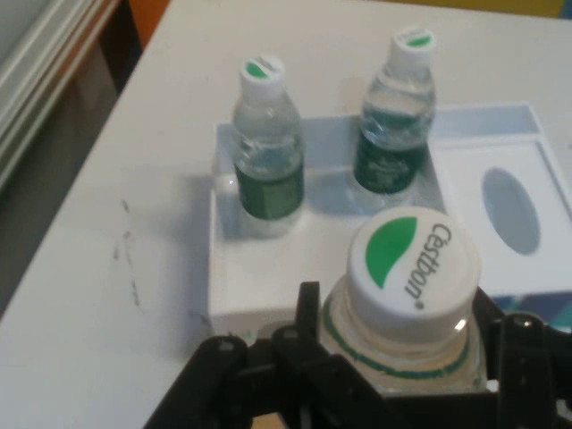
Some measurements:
Starting at the white cap at [414, 264] in the picture, which horizontal direction leads toward the bottle at [269, 155], left or right?
left
Would a hand coming straight in from the left edge of the frame pass the white cap at [414, 264]'s horizontal position before reaching the bottle at [269, 155]'s?
no
